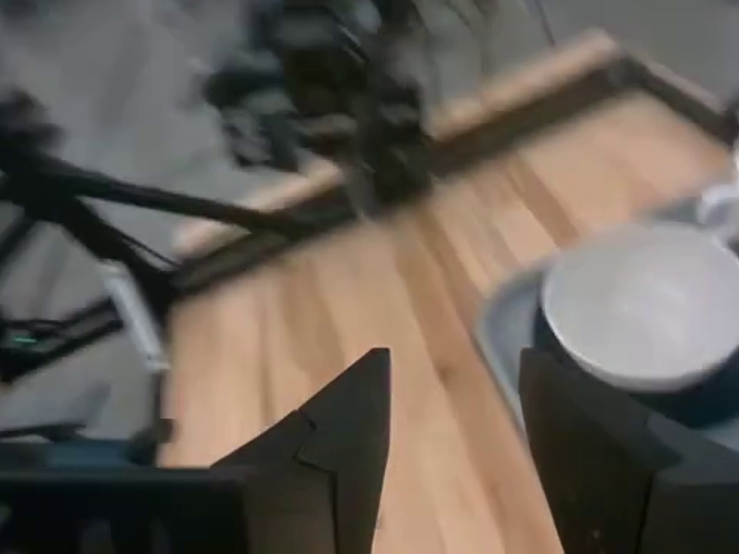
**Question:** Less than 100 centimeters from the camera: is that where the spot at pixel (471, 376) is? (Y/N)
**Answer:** Y

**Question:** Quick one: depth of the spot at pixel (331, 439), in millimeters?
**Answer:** 66 millimeters

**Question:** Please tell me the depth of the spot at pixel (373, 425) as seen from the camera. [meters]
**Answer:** 0.081 meters

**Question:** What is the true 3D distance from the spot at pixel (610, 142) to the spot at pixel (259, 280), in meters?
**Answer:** 0.493 meters

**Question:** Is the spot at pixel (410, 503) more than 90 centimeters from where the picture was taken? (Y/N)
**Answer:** N

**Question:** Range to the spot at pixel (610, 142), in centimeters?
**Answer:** 60.9 centimeters

